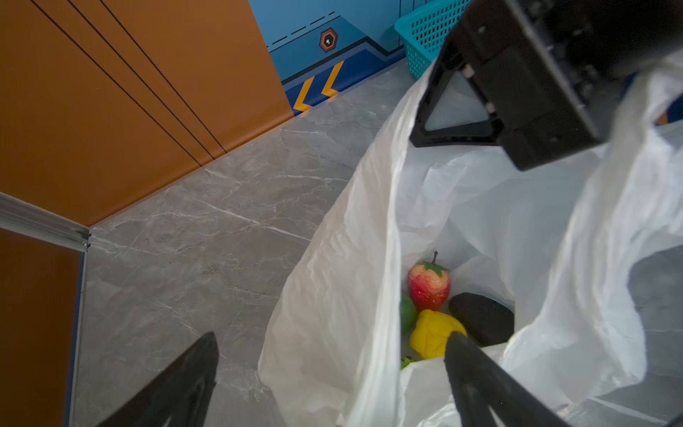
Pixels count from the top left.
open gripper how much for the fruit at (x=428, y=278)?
6.1 centimetres.

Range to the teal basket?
55.0 centimetres.

